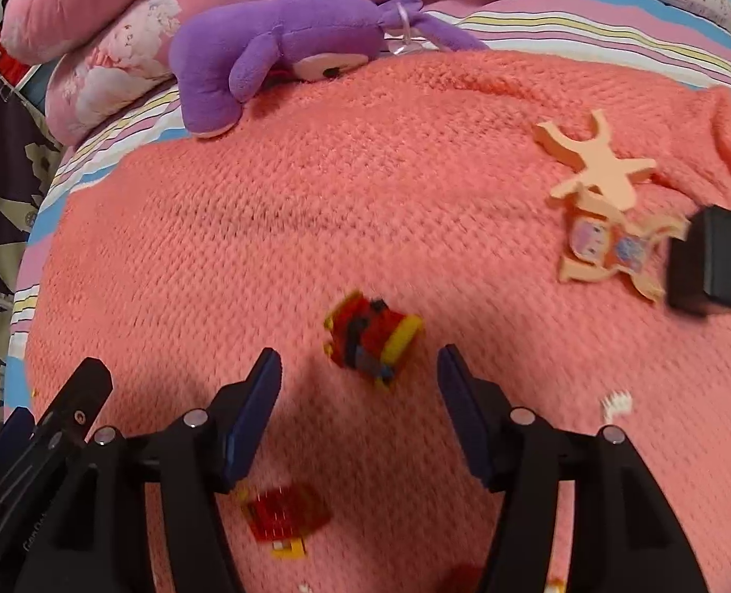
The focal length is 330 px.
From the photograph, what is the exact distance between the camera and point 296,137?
0.600ft

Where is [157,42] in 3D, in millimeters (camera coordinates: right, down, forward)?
(-219, -261, 210)

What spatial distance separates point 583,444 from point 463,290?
3.81 inches

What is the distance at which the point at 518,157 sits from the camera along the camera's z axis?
0.158 m

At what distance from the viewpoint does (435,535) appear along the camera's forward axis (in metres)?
0.122

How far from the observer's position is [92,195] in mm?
250

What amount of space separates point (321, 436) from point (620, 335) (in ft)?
0.523

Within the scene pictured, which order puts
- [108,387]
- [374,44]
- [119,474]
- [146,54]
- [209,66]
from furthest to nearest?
[146,54]
[374,44]
[209,66]
[108,387]
[119,474]

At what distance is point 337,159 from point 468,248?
3.50 inches

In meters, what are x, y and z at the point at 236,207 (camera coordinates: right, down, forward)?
(-0.079, -0.054, 0.185)

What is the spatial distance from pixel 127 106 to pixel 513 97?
0.465m

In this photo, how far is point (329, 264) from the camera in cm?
17.2

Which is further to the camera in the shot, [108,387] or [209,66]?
[209,66]

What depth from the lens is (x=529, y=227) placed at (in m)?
0.152

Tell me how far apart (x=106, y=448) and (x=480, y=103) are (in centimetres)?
23.4

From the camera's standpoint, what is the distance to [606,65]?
0.154 m

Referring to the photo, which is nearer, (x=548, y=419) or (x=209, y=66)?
(x=548, y=419)

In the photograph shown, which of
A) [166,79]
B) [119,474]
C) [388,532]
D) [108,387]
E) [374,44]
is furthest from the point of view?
[166,79]

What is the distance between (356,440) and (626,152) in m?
0.217

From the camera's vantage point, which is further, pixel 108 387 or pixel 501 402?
pixel 108 387

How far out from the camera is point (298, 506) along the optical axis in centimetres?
12.8

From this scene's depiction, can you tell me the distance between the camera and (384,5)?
22.3 centimetres

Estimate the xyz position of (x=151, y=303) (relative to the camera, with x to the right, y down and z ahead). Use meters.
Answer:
(-0.149, 0.007, 0.193)
